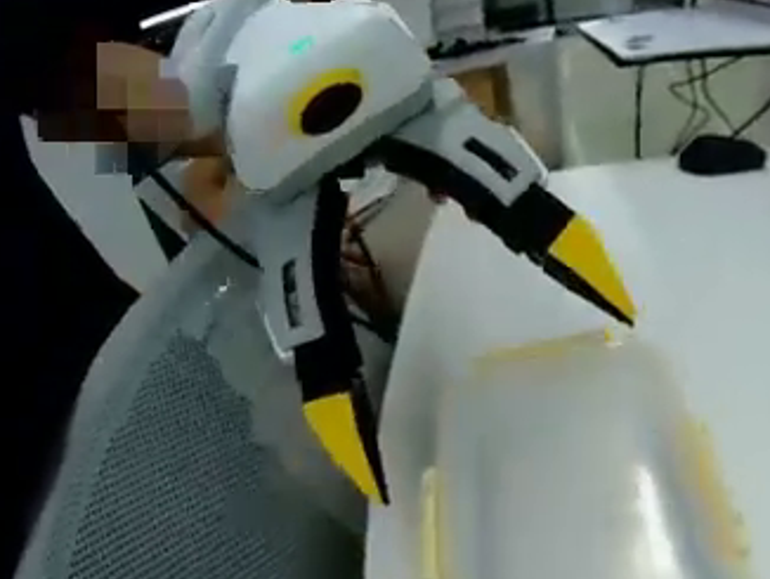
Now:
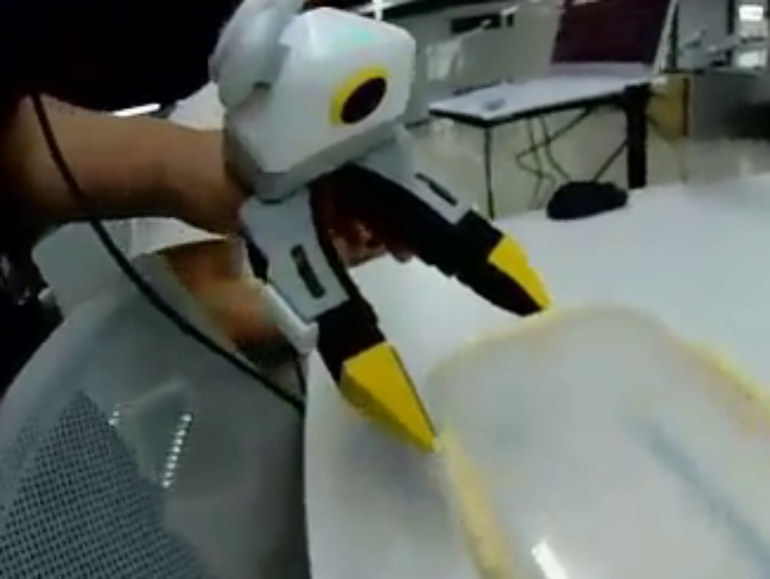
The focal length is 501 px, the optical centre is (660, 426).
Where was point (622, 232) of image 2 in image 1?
[748, 203]
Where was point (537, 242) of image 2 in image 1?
[653, 200]
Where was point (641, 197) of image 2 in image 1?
out of view
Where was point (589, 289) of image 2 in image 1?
[693, 266]
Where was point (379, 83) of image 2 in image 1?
moved
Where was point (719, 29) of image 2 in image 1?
out of view
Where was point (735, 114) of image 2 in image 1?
out of view
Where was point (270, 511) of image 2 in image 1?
hidden
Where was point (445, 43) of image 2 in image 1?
out of view
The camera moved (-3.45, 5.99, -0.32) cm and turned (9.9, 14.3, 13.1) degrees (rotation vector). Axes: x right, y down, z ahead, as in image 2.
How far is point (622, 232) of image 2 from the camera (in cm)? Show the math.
Same point in image 1: (748, 203)
Lens distortion: too large to triangulate
Depth ≈ 49.5 cm
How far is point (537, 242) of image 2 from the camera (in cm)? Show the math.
Same point in image 1: (653, 200)
Lens distortion: too large to triangulate
Depth ≈ 48.1 cm
